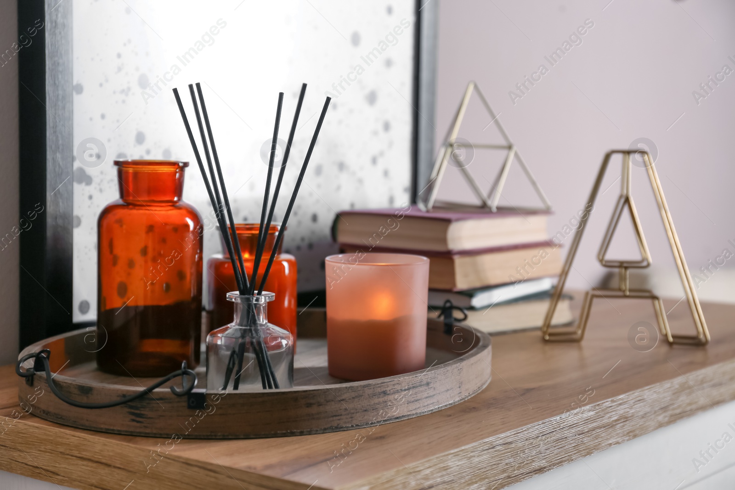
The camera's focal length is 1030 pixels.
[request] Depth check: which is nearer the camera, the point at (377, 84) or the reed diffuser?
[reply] The reed diffuser.
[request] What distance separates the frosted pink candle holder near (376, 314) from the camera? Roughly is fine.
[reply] Approximately 85 cm.
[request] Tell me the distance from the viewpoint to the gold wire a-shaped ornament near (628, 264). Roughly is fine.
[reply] Approximately 109 cm.
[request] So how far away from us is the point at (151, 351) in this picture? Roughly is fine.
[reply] Approximately 85 cm.
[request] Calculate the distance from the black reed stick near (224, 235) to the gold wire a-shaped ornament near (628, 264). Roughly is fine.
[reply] Approximately 48 cm.
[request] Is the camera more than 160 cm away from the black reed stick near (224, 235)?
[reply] No.
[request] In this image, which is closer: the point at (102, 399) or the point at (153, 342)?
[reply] The point at (102, 399).
